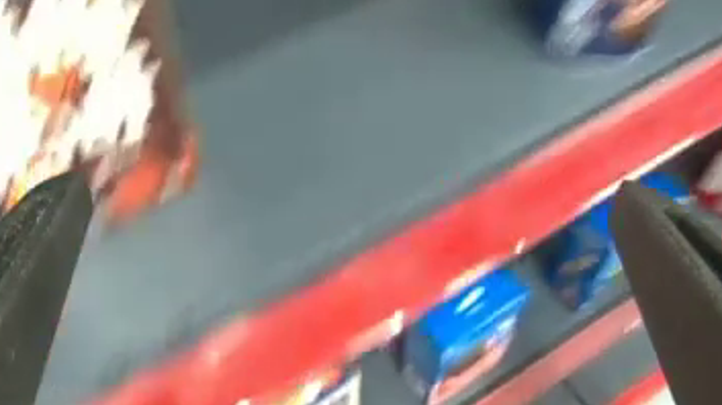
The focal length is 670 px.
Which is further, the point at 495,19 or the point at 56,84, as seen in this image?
the point at 495,19

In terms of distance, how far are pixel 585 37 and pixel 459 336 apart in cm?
30.3

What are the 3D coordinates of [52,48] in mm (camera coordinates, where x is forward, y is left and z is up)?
(212, 101, 50)

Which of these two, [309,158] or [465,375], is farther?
[465,375]

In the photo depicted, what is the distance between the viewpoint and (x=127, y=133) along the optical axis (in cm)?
25.8

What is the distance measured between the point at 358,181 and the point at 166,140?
8.8cm

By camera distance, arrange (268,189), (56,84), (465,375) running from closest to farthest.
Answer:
(56,84), (268,189), (465,375)

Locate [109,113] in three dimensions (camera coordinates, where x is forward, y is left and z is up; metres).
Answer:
(0.246, 0.095, 0.033)

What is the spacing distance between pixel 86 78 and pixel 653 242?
7.47 inches

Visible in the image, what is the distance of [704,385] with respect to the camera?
98mm

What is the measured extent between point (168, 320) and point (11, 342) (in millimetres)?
183

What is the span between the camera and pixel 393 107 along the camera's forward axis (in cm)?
33.9

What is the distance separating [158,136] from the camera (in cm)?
27.0

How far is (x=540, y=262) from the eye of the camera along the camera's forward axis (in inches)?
30.24

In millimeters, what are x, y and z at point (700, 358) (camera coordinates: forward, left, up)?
(99, -48, -22)

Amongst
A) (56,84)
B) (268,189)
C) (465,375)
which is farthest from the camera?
(465,375)

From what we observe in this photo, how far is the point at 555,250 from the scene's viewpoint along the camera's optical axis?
2.416ft

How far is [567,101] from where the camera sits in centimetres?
34.9

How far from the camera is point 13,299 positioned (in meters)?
0.08

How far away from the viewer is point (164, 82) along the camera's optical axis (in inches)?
10.02

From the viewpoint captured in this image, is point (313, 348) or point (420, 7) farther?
point (420, 7)

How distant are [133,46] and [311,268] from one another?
112 mm

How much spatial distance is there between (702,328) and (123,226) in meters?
0.24
